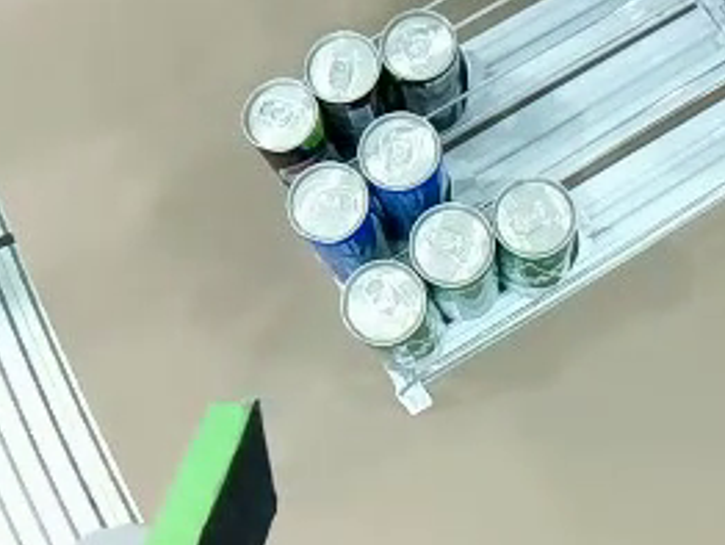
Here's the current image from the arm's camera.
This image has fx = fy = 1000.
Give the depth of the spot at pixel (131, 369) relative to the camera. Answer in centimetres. 76.0
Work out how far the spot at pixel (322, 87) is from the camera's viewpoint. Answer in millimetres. 647
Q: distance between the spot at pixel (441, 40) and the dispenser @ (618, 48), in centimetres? 18.1
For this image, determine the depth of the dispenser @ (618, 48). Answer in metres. 0.745
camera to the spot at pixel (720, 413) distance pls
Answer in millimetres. 678
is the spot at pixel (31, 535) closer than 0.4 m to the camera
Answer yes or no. no
